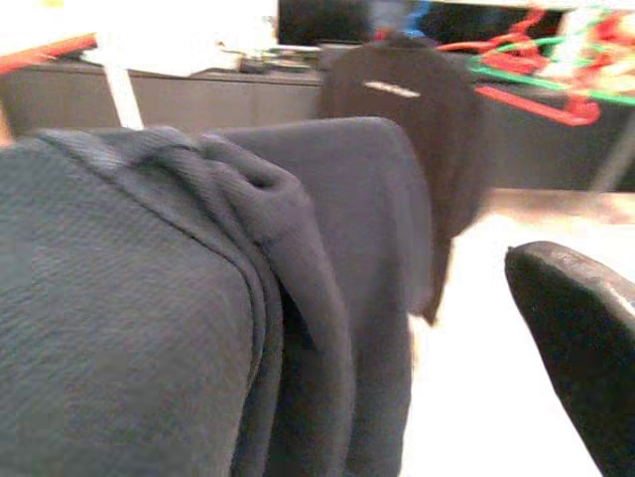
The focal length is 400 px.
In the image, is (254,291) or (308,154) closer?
(254,291)

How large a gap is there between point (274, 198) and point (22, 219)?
42mm

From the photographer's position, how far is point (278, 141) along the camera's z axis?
105mm

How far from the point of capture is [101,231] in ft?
0.199

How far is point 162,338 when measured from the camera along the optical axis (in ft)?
0.190

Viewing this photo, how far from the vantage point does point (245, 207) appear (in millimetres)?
76

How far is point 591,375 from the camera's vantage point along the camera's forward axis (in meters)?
0.072

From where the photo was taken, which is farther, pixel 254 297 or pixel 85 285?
pixel 254 297

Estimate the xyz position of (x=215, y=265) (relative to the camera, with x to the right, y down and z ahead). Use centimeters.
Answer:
(-1.8, 0.5, 6.9)

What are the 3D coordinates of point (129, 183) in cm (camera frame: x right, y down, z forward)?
(-3.0, -0.9, 6.4)

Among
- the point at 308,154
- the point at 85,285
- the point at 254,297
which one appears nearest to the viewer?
the point at 85,285

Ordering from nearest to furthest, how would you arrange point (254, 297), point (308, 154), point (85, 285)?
point (85, 285) < point (254, 297) < point (308, 154)

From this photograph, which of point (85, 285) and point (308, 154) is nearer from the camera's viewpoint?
point (85, 285)

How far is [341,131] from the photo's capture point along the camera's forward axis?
11.6cm

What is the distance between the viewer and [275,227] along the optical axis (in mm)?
80

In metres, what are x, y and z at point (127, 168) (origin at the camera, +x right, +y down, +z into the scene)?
(-0.031, -0.011, 0.065)

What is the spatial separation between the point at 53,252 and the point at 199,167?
2.7 centimetres

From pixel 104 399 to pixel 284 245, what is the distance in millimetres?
41

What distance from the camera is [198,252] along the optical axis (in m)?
0.068

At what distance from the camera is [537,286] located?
0.281 feet

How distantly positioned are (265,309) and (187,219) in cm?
2.5

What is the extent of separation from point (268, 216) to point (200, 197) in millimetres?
14
